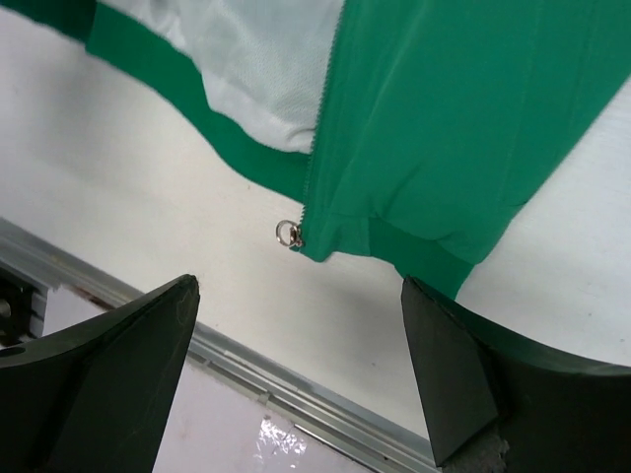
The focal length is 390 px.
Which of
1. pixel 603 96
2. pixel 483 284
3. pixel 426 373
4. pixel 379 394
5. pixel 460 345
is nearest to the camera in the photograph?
pixel 460 345

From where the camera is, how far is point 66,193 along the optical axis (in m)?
0.36

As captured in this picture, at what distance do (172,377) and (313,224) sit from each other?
170 millimetres

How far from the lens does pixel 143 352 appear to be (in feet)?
0.34

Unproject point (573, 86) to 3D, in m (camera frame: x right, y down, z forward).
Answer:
(0.143, -0.087, 0.212)

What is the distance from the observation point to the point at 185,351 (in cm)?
13.9

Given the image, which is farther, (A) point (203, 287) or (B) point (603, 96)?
(A) point (203, 287)

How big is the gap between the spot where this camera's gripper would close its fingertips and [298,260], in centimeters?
15.0

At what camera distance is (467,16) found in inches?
8.19

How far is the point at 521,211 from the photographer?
0.787 feet

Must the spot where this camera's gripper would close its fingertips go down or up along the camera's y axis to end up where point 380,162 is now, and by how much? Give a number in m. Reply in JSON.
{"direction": "up", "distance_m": 0.066}

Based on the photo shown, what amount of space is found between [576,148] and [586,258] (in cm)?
6.7

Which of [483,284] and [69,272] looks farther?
[69,272]

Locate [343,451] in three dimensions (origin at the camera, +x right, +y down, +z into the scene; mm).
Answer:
(23, 176, 323)

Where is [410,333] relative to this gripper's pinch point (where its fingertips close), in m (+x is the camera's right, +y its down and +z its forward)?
(0.041, 0.016, -0.010)

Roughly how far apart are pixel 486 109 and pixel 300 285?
17.6 centimetres

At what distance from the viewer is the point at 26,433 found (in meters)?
0.06

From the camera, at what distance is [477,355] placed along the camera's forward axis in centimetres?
8.3

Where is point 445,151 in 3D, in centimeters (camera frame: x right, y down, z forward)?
(7.7, -5.4, 22.9)

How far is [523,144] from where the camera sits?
0.732 feet

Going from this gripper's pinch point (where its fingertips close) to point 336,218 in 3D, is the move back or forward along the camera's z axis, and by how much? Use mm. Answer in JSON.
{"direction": "forward", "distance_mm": 112}

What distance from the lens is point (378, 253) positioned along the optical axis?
0.884 ft

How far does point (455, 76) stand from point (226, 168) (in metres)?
0.17

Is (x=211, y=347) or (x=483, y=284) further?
(x=211, y=347)

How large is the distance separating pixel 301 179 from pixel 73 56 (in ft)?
0.75

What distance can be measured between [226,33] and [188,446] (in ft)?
1.21

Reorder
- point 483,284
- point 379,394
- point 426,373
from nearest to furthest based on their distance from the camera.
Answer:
1. point 426,373
2. point 483,284
3. point 379,394
